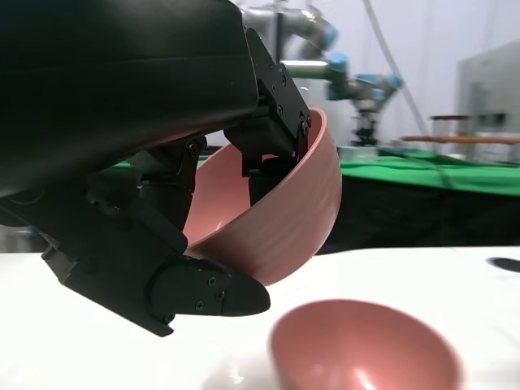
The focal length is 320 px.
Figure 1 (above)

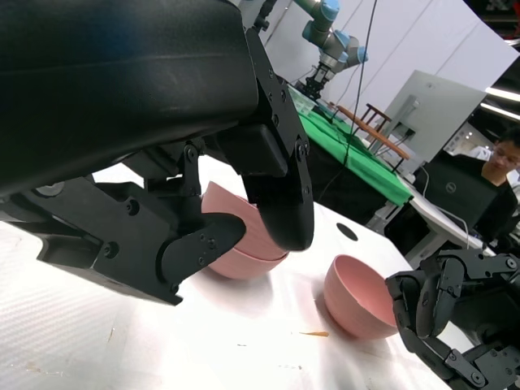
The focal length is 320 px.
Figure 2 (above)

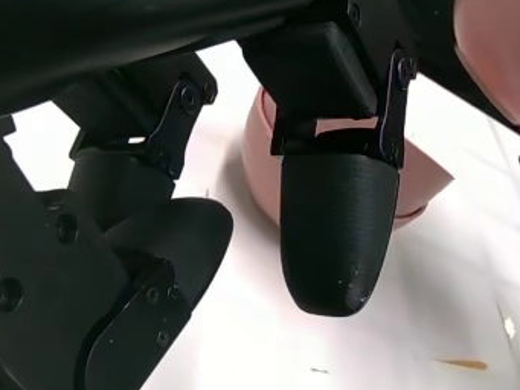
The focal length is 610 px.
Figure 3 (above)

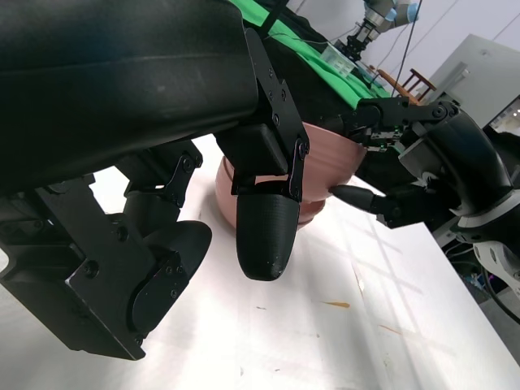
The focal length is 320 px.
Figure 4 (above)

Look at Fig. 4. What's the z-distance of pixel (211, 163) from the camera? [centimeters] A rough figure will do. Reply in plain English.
About 41 cm.
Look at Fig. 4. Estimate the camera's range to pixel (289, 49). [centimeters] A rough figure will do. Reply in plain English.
Close to 89 cm.
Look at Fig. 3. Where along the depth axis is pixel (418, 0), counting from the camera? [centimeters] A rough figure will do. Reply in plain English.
Looks like 94 cm.
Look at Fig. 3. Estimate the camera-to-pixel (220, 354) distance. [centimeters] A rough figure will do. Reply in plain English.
It's 27 cm away.
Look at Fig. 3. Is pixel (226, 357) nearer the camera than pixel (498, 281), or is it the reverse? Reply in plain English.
I'd say pixel (226, 357).
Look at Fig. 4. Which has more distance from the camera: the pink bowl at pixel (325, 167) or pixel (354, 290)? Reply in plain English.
Probably pixel (354, 290).
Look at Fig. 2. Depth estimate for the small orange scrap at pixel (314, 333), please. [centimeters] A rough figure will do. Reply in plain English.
Around 36 cm.
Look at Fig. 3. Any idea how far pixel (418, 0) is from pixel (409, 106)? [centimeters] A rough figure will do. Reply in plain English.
About 44 cm apart.
